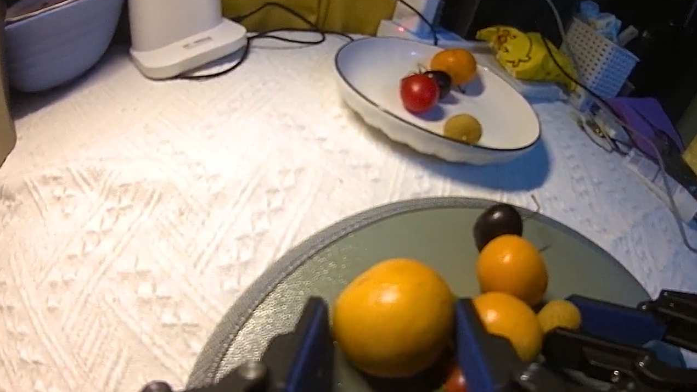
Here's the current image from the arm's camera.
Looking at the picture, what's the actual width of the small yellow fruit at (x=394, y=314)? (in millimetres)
Roughly 41 mm.
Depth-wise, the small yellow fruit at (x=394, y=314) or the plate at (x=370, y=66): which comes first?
The small yellow fruit, by the look of it.
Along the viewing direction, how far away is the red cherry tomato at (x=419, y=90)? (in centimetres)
It's about 23.5 cm away.
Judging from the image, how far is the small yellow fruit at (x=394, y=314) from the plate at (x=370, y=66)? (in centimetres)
~24.1 cm
